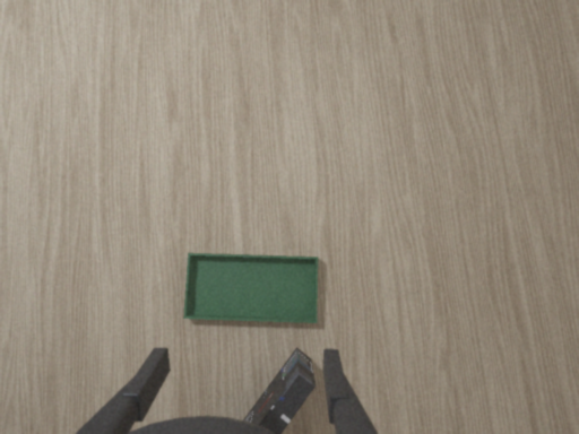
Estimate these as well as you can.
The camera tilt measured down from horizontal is 83°.
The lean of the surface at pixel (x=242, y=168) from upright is 90°.
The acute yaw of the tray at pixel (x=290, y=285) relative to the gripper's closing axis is 1°.
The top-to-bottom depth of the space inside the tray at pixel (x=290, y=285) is 0.8 cm.
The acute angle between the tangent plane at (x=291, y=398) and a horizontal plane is 0°.
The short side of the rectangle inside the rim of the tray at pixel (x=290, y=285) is 4.6 cm.
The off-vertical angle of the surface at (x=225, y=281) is 90°.
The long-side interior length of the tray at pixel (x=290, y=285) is 9.7 cm.
